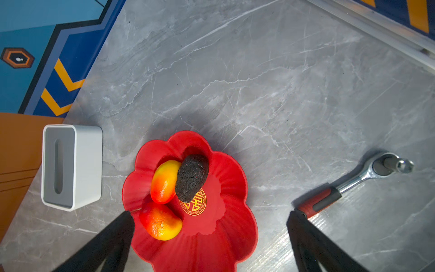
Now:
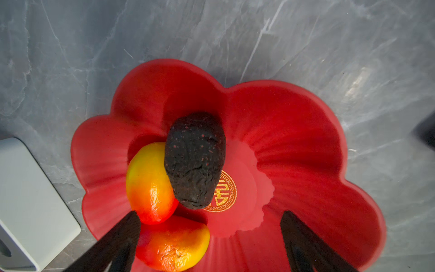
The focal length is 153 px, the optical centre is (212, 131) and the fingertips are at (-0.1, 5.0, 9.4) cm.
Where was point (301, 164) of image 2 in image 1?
[237, 197]
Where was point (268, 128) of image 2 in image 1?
[227, 174]
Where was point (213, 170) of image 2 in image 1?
[198, 181]
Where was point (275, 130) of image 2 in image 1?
[229, 176]
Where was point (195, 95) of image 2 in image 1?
[201, 147]
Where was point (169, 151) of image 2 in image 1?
[183, 165]
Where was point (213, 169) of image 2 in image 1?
[197, 180]
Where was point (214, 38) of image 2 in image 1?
[218, 127]
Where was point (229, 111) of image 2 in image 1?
[212, 160]
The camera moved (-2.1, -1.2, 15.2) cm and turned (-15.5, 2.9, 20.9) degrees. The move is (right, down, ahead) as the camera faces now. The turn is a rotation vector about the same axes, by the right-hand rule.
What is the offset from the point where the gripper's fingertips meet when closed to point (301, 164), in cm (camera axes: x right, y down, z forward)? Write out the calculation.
Match in image 1: (237, 197)
Lens distortion: small
Without the rotation = (237, 197) rotated by (15.5, -2.9, -20.9) degrees = (241, 142)
Parallax in x = 241 - 301 = -60 px
Pixels from centre = 241 - 212 = 29 px
Depth = (focal length * move right - pixels from centre * move ahead) / parallax = (153 * (-2.1) - 29 * 15.2) / (-60) = (-321.3 - 440.8) / (-60) = -762.1 / (-60) = 12.7 cm
Right of the camera ~ 7.5 cm
Down from the camera ~ 2.6 cm
Offset = (right, down, depth) - fingertips = (7.5, 2.6, 12.7) - (-0.1, 5.0, 9.4) = (7.6, -2.4, 3.3) cm
Would the fingertips close on that exact spot? no
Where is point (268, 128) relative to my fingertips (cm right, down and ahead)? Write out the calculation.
Match in image 1: (227, 174)
Lens distortion: small
Without the rotation = (227, 174) rotated by (15.5, -2.9, -20.9) degrees = (225, 126)
Parallax in x = 225 - 268 = -43 px
Pixels from centre = 225 - 212 = 13 px
Depth = (focal length * move right - pixels from centre * move ahead) / parallax = (153 * (-2.1) - 13 * 15.2) / (-43) = (-321.3 - 197.6) / (-43) = -518.9 / (-43) = 12.1 cm
Right of the camera = (x - centre x) * depth / focal length = (268 - 212) * 12.1 / 153 = 4.4 cm
Down from the camera = (y - centre y) * depth / focal length = (128 - 131) * 12.1 / 153 = -0.2 cm
Offset = (right, down, depth) - fingertips = (4.4, -0.2, 12.1) - (-0.1, 5.0, 9.4) = (4.5, -5.2, 2.7) cm
Would the fingertips close on that exact spot? no
